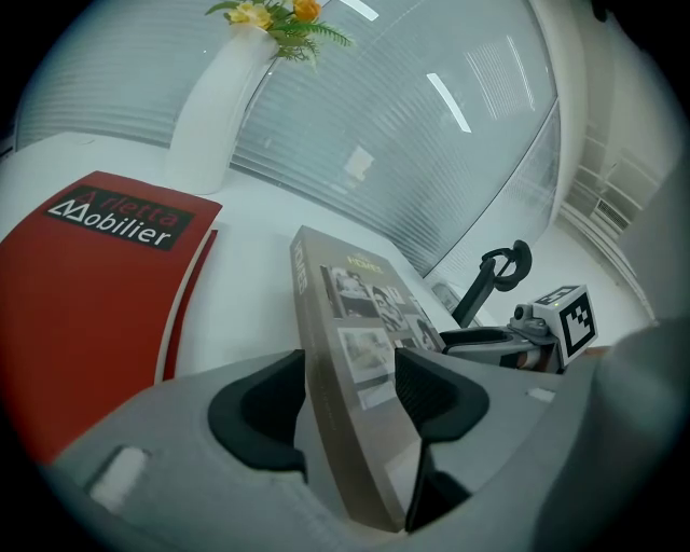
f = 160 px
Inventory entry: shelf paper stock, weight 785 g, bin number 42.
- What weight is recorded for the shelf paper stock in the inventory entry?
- The recorded weight is 785 g.
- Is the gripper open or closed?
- Partly open
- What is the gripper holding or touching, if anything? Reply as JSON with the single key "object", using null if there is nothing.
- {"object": "grey-brown book"}
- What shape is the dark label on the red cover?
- Rectangular
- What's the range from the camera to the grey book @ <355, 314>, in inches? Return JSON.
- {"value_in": 4.6}
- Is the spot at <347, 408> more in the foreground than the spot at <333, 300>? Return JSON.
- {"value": true}
